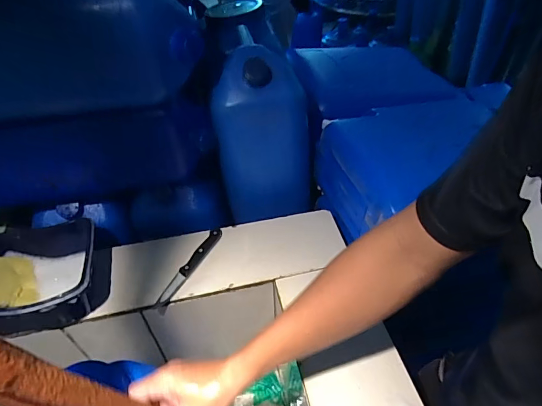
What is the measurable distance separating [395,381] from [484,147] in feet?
1.12

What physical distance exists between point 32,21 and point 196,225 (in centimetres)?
44.3

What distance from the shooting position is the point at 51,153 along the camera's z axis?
1.926ft

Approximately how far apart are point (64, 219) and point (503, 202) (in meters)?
0.67

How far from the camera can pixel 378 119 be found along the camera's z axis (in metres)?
0.74

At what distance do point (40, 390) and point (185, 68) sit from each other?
42.4 cm

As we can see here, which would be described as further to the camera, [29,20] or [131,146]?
[131,146]

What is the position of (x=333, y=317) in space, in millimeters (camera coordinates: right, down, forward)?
(67, 121, 392)

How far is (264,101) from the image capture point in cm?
63.3

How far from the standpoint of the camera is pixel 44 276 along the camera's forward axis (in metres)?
0.62

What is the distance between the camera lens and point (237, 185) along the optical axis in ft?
2.54

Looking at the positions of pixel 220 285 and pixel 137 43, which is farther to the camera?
pixel 220 285

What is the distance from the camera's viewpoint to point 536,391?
0.25 metres

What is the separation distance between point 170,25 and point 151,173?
0.828ft

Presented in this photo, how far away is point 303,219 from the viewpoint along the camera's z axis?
71.1 centimetres

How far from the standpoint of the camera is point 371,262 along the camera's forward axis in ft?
1.28

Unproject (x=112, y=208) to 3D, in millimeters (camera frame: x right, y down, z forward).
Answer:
(-293, 9, 695)

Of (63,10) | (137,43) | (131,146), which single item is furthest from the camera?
(131,146)

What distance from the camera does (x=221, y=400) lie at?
0.39 meters

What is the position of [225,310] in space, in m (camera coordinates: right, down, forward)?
(-0.086, 0.208, 0.717)

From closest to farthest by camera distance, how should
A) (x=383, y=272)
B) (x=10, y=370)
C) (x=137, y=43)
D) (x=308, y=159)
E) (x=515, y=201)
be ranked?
1. (x=10, y=370)
2. (x=515, y=201)
3. (x=383, y=272)
4. (x=137, y=43)
5. (x=308, y=159)

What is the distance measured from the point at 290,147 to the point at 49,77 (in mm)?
428

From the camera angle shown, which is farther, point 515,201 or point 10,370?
point 515,201
